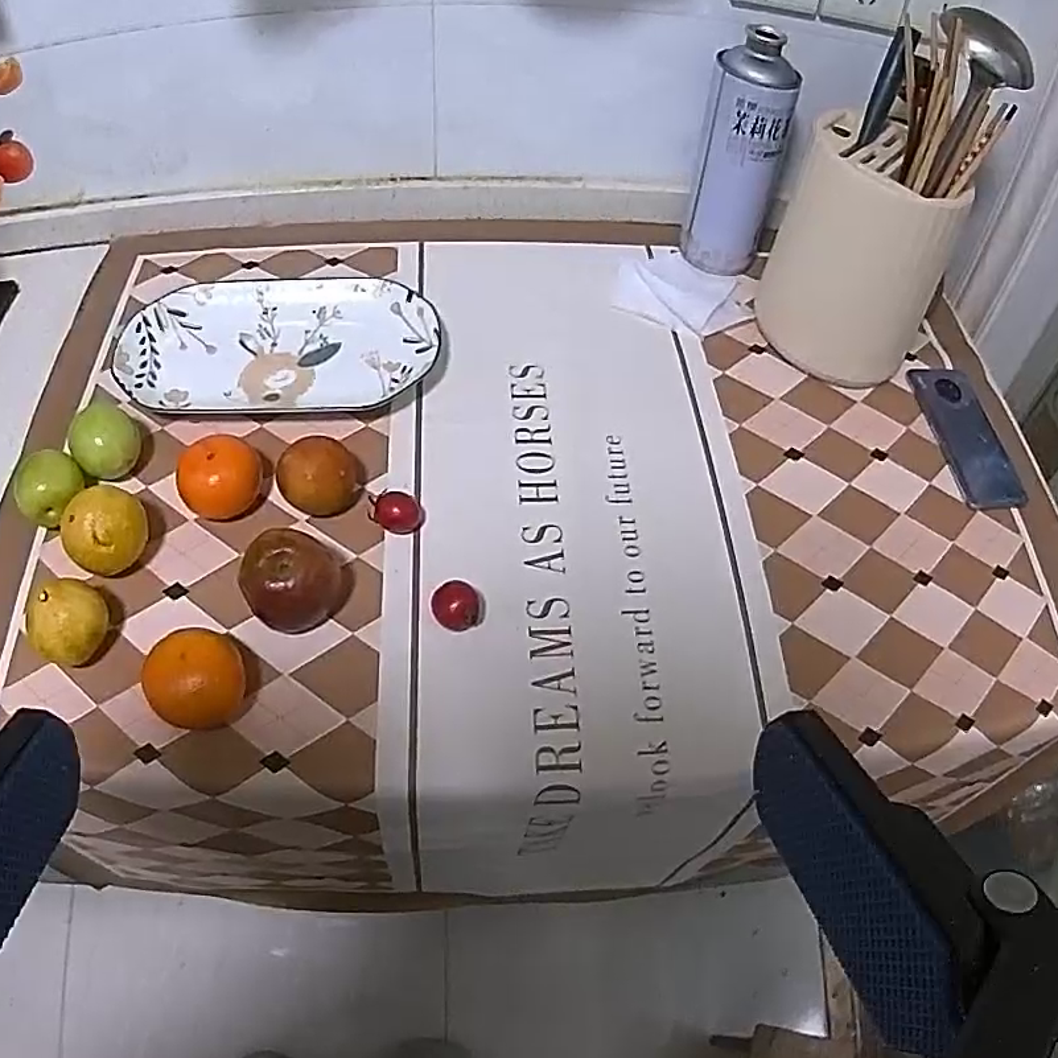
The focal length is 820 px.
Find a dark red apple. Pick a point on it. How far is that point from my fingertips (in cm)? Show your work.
Where the fingertips would meet: at (422, 710), depth ≈ 12.9 cm
Dark red apple: at (292, 577), depth ≈ 50.2 cm
Forward = object depth − fingertip depth = 50.2 − 12.9 = 37.3 cm
Right of the fingertips ≈ -7.7 cm
Down from the fingertips ≈ 2.1 cm
Straight-line distance = √(forward² + right² + down²) = √(37.3² + (-7.7)² + 2.1²) = 38.1 cm
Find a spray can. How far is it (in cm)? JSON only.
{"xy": [740, 152], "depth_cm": 63.5}
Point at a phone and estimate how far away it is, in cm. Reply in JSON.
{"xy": [964, 451], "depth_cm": 59.4}
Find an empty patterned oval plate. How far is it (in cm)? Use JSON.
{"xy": [279, 345], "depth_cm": 68.6}
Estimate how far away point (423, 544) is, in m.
0.570
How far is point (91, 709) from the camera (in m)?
0.498
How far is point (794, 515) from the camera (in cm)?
57.4
